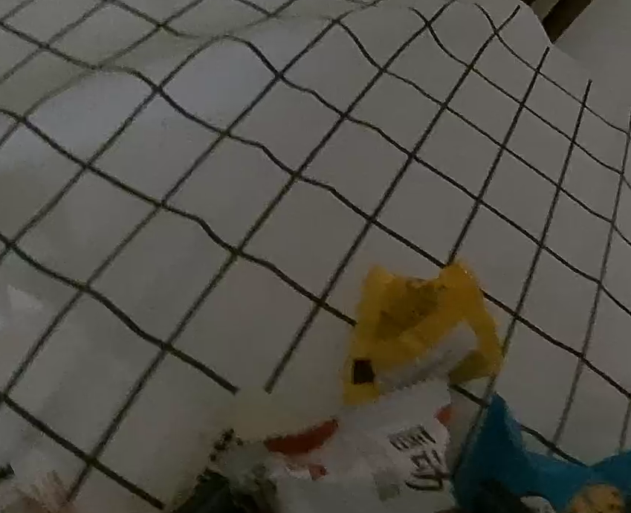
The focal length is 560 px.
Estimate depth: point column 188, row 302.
0.195m
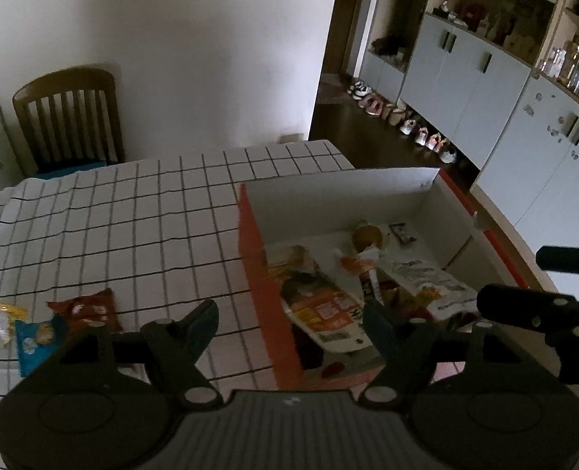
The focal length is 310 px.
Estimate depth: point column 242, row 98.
1.080m
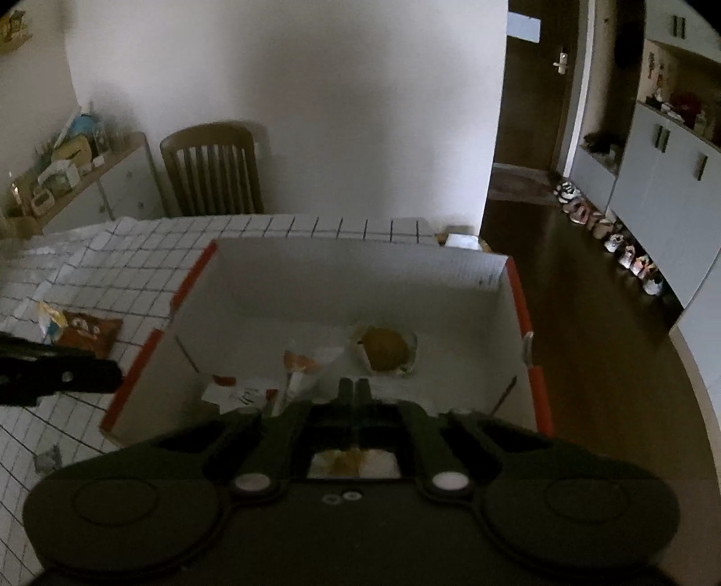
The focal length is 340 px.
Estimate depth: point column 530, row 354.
0.201m
